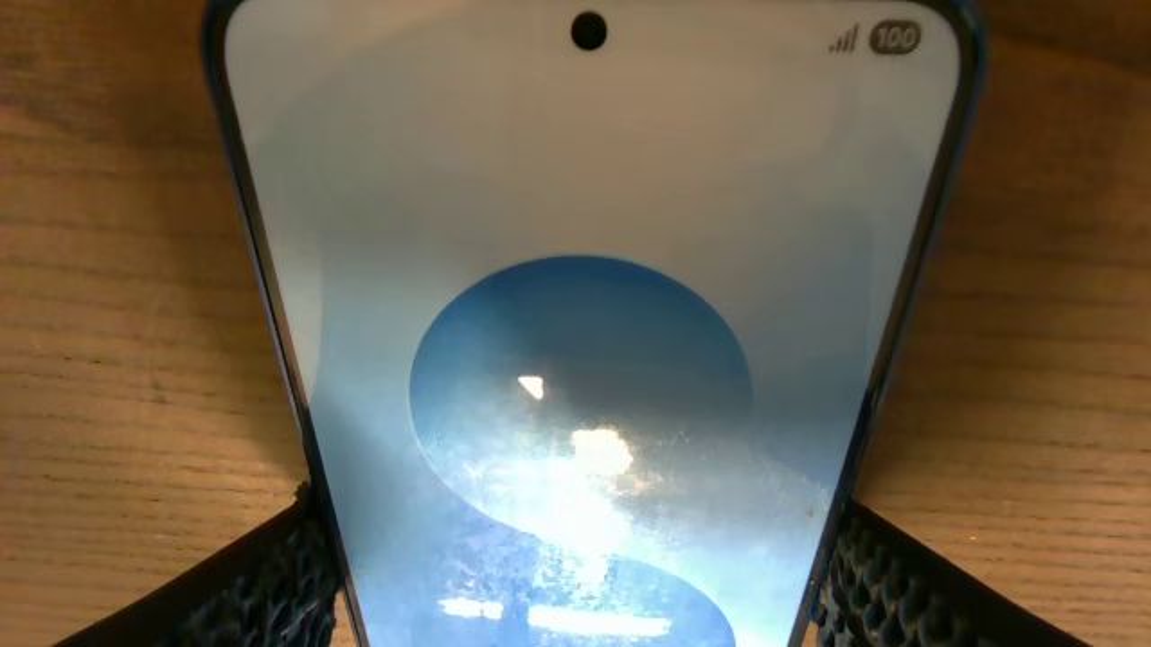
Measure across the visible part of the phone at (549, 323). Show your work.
Real size ≈ 7.5 cm
Opposite edges: (270, 323), (901, 323)
Size in pixels = 901 − 270 = 631 px
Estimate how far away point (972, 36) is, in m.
0.060
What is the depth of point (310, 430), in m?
0.077
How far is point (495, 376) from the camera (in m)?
0.072
